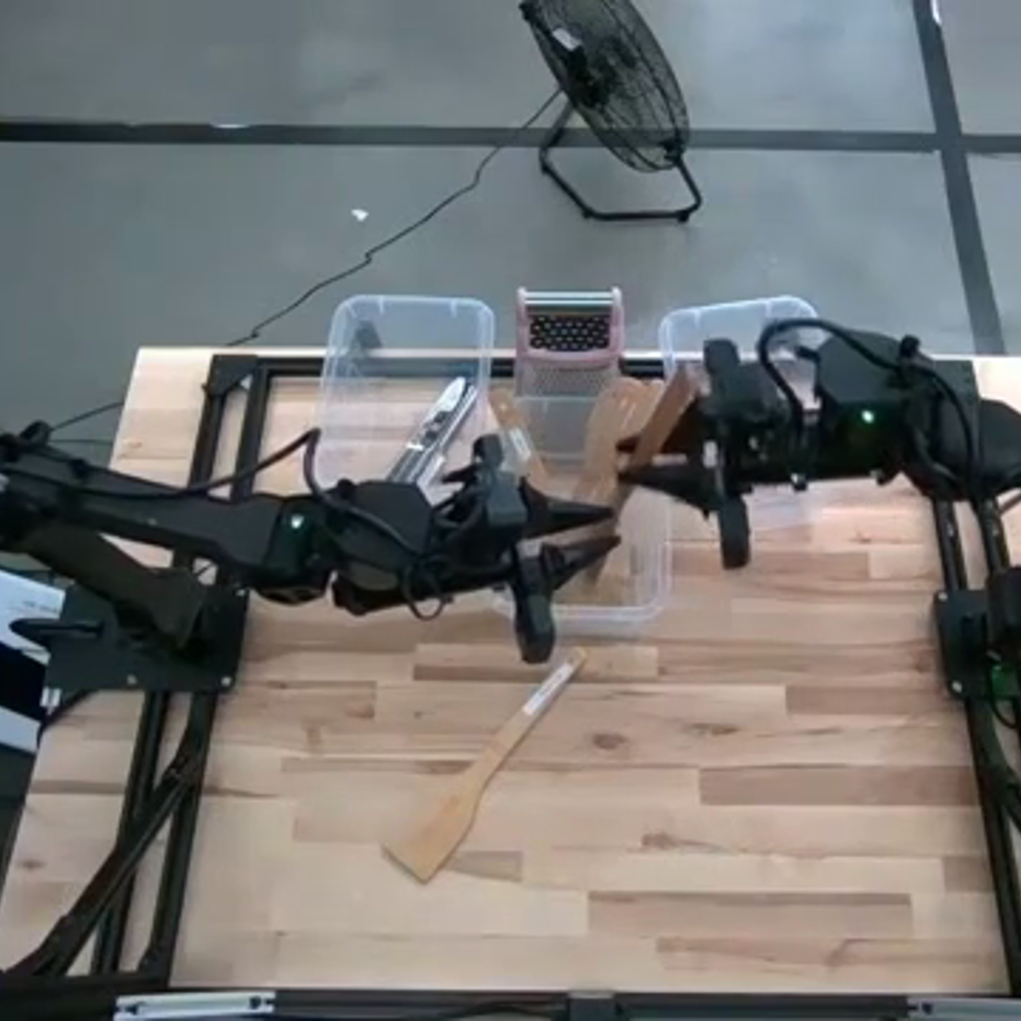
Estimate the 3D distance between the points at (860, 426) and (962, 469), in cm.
8.8
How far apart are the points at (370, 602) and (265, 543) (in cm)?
8.5
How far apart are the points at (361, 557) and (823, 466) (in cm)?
34.2
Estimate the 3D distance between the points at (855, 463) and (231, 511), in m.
0.458
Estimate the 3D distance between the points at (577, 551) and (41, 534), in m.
0.436
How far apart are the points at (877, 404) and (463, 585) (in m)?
0.319
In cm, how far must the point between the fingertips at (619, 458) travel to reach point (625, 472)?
1.5
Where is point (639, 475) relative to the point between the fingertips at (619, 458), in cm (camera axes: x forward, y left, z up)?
-1.2, -1.5, -1.4
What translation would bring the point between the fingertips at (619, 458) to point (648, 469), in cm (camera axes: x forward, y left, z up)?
-2.0, -2.1, -1.0
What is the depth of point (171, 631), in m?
0.896
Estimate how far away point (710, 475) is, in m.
0.678
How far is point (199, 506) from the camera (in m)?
0.654
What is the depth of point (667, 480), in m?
0.701
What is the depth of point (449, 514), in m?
0.671
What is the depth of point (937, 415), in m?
0.667
